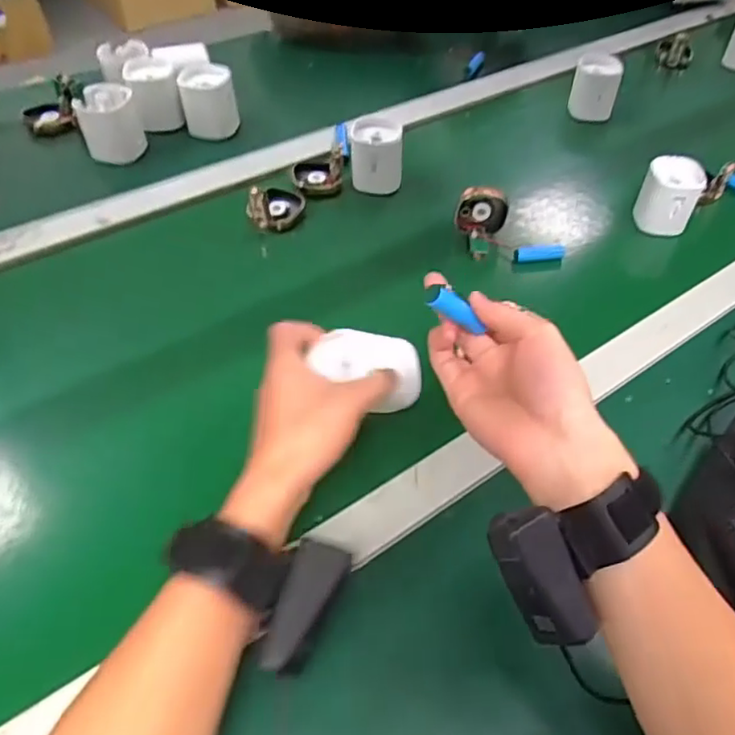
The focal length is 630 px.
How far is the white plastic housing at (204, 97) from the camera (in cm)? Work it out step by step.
Opposite edges: (201, 62), (217, 141)
Physical size ≈ 9.6 cm
Apparent size = √((217 − 201)² + (141 − 62)²) = 81 px
Distance from the camera = focal length × physical size / apparent size = 630 × 9.6 / 81 = 74.7 cm
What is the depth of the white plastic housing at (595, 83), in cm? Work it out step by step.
Opposite edges: (603, 52), (587, 122)
Physical size ≈ 9.7 cm
Apparent size = √((603 − 587)² + (122 − 52)²) = 72 px
Distance from the camera = focal length × physical size / apparent size = 630 × 9.7 / 72 = 84.9 cm
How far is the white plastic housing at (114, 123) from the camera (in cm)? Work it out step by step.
Opposite edges: (96, 83), (123, 165)
Physical size ≈ 9.7 cm
Apparent size = √((123 − 96)² + (165 − 83)²) = 86 px
Distance from the camera = focal length × physical size / apparent size = 630 × 9.7 / 86 = 71.1 cm
